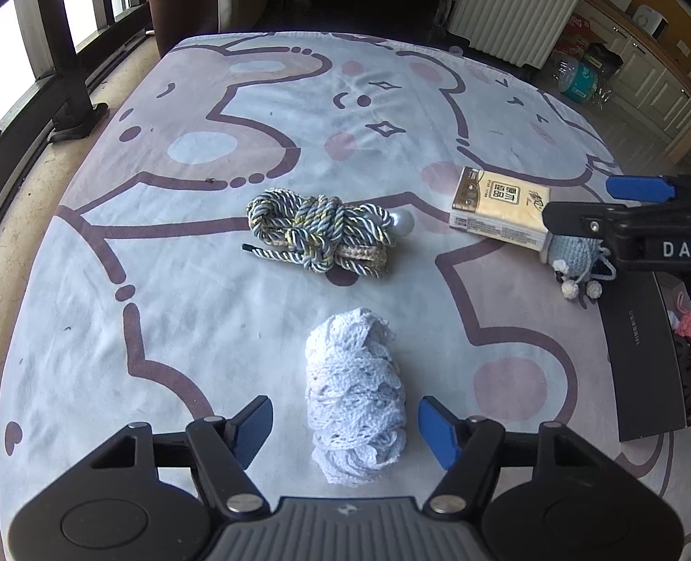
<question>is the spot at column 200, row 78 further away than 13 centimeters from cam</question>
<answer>yes</answer>
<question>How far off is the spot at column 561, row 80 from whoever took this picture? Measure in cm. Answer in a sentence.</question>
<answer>From where the picture was taken, the spot at column 561, row 80 is about 95.9 centimeters away.</answer>
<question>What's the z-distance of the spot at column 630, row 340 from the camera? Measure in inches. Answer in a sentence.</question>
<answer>The spot at column 630, row 340 lies at roughly 7.8 inches from the camera.</answer>
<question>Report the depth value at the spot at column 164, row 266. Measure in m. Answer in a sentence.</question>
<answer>From the viewpoint of this photo, the spot at column 164, row 266 is 0.202 meters away.</answer>
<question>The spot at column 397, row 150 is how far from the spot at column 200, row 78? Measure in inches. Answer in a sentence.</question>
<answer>The distance from the spot at column 200, row 78 to the spot at column 397, row 150 is 9.6 inches.</answer>
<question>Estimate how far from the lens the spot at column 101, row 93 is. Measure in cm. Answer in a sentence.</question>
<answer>Relative to the camera, the spot at column 101, row 93 sits at a depth of 40.5 centimeters.</answer>
